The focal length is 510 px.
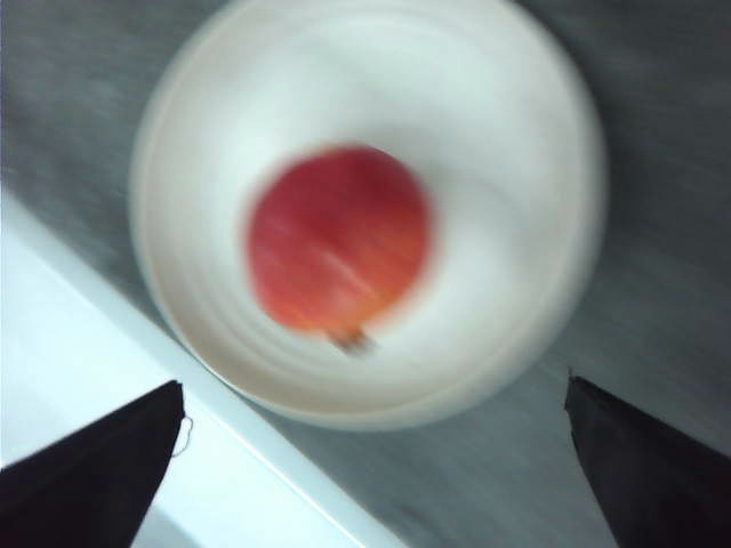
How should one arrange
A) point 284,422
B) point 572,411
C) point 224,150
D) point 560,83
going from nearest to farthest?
point 572,411
point 560,83
point 224,150
point 284,422

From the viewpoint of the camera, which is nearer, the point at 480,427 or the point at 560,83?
the point at 560,83

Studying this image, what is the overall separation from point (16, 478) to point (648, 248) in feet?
0.753

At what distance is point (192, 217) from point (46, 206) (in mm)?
95

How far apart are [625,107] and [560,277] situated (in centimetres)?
7.6

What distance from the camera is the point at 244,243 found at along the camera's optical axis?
19.7 cm

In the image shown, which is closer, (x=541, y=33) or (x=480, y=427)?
(x=541, y=33)

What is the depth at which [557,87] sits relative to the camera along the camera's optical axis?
7.86 inches

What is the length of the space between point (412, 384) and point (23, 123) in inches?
9.60

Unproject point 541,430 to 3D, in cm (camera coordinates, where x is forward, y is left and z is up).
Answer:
(24.7, -7.9, -7.6)

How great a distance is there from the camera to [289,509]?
0.278m

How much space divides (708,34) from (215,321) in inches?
9.71

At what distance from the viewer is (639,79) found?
0.702 feet

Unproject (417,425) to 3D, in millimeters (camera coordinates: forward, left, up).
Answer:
(258, -21, -76)

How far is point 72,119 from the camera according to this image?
26.7cm

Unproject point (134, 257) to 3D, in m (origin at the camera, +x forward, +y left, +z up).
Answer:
(0.273, 0.127, 0.008)

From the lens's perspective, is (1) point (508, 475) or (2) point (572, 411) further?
(1) point (508, 475)

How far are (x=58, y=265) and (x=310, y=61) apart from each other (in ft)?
0.584

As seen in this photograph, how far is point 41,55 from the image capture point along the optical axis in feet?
0.868

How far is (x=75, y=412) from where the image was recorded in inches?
11.63

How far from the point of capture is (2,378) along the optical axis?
301mm

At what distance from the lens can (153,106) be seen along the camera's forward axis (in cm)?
25.6

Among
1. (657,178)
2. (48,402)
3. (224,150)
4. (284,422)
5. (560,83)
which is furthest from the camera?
(48,402)
